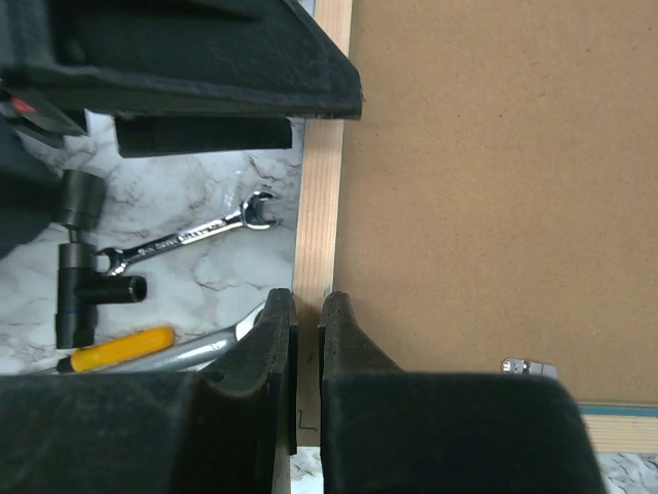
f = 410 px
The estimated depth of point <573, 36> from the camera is 182 millimetres.
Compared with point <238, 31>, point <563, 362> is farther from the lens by 54 millimetres.
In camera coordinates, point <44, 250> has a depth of 315 millimetres.
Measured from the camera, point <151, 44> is 96 millimetres away.
